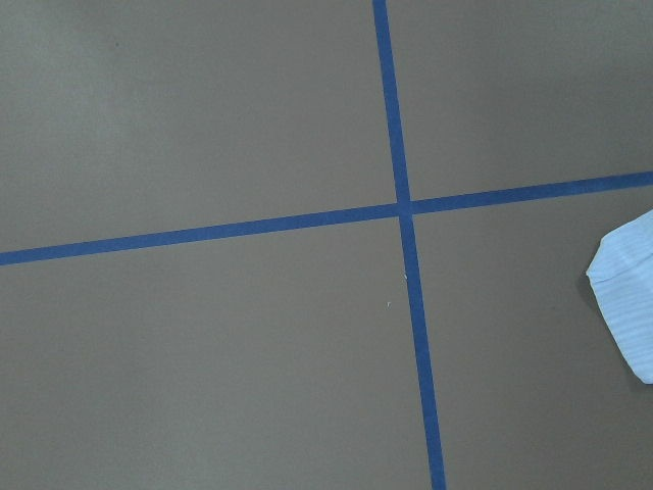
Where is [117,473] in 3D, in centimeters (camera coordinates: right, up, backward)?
(-15.7, -16.9, -35.5)

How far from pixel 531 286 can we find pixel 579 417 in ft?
0.310

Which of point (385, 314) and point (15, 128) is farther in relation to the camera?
point (15, 128)

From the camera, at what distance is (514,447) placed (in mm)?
328

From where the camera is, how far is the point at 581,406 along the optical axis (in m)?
0.326

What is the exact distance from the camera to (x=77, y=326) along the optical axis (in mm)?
365

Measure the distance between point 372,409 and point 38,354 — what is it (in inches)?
10.25

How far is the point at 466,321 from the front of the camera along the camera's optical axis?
337mm

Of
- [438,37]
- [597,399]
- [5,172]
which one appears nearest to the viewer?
[597,399]

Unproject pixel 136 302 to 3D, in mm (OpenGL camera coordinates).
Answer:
(-145, -42, -362)

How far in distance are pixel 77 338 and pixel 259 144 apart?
8.06 inches

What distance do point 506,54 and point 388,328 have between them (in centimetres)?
21.7

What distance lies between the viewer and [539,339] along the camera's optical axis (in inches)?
13.03

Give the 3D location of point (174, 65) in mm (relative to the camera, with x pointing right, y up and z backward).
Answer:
(-119, 142, -370)

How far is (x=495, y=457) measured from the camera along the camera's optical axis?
0.329 meters

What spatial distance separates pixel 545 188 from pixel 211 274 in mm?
250

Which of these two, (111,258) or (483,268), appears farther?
(111,258)

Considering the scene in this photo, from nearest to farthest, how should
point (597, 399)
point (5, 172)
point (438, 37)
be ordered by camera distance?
point (597, 399)
point (438, 37)
point (5, 172)

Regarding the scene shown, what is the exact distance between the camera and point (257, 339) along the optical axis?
35.1 centimetres

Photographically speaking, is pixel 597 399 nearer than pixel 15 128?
Yes

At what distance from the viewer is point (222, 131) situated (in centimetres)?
36.3

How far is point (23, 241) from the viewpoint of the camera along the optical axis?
37.4 centimetres

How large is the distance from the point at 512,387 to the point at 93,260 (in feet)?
1.064
